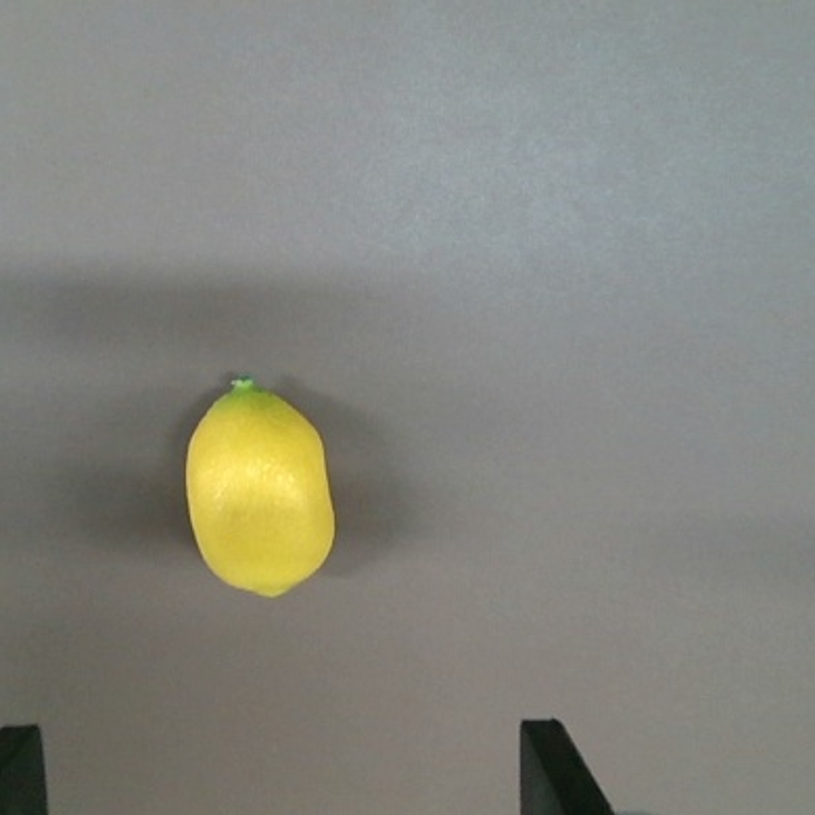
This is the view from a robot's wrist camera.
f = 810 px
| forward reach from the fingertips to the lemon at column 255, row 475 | 16.1 centimetres |
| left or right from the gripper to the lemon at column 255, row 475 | left |
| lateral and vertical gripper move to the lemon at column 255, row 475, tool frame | left: 2.0 centimetres, up: 2.6 centimetres |
